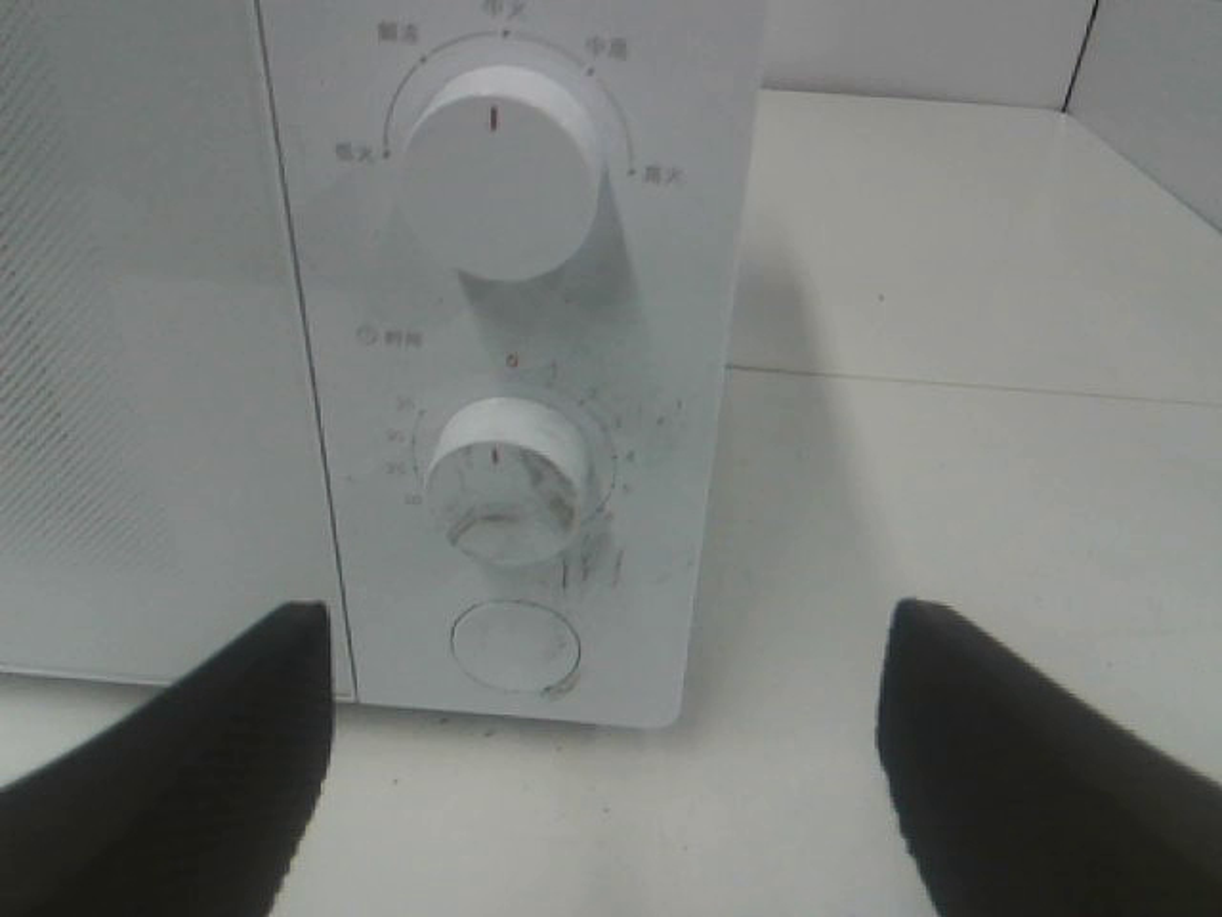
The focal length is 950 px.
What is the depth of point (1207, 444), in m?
0.468
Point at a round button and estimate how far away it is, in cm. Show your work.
Position in the image: (516, 648)
Edge pixels: (453, 647), (579, 647)
Apparent span = 579 − 453 = 126 px
Real span ≈ 3.5 cm
Depth = focal length × real span / apparent span = 950 × 3.5 / 126 = 26.4 cm
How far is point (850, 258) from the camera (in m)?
0.638
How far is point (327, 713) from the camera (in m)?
0.117
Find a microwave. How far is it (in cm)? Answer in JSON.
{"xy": [367, 276], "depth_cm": 20.3}
